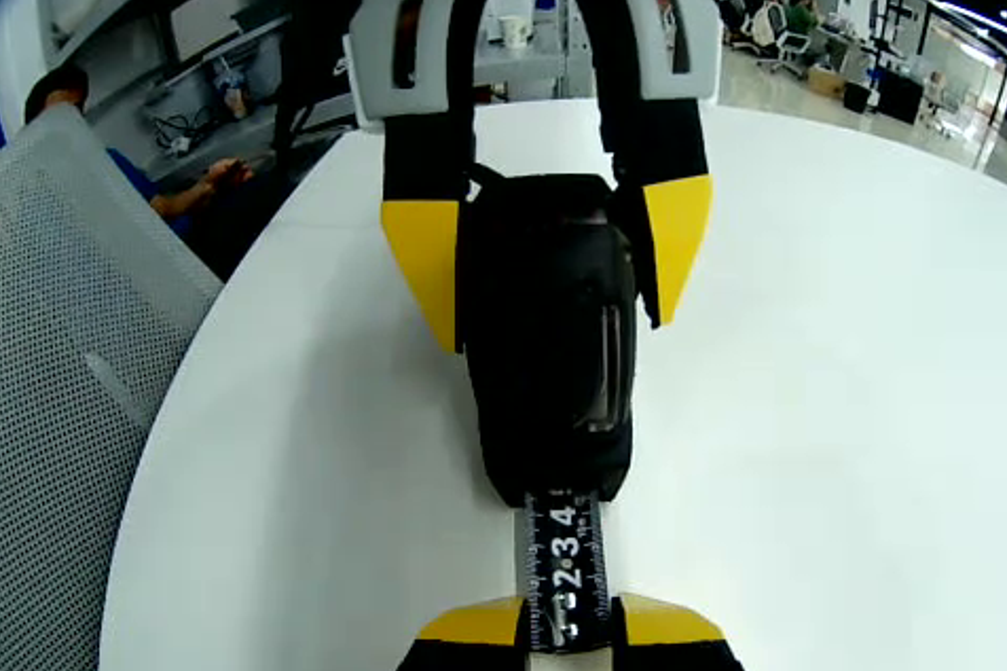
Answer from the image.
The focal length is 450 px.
(1) please estimate depth for the black tape measure
A) 7 inches
B) 4 inches
C) 2 inches
D) 3 inches
Solution: B)
(2) Would the short drawn-out blade make it through a 2.1 inches-wide passage?
A) Yes
B) No
Solution: A)
(3) Estimate how far the short drawn-out blade at (561, 559) lies from the black tape measure at (544, 324) in the physical scene.
Solution: 3 inches
